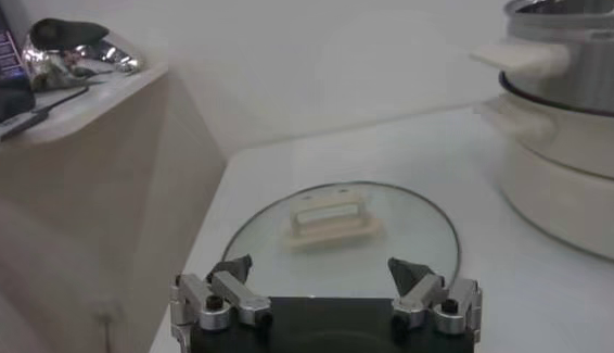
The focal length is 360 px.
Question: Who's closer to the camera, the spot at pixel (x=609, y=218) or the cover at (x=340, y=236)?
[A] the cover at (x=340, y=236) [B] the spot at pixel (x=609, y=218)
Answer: B

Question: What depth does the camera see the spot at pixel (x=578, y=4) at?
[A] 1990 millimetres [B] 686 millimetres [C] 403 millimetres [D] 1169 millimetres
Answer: C

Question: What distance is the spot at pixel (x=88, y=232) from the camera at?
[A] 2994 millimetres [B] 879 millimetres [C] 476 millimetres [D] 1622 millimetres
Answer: B

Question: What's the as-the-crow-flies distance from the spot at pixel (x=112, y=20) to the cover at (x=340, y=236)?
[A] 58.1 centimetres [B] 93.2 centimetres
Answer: A

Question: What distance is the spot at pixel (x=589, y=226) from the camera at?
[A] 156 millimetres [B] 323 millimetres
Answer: B

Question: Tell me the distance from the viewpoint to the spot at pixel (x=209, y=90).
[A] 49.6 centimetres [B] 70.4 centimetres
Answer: B

